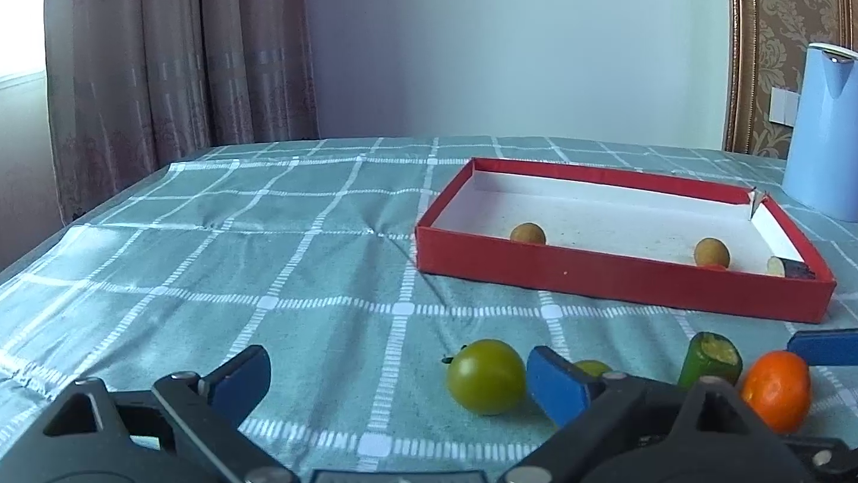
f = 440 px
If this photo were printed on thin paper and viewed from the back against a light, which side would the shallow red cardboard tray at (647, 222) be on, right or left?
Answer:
left
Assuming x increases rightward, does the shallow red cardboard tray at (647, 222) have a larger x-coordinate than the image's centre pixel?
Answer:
yes
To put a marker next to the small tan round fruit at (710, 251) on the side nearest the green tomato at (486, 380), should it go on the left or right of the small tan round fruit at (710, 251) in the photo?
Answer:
left
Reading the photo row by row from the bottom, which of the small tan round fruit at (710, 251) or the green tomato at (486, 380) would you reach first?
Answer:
the green tomato
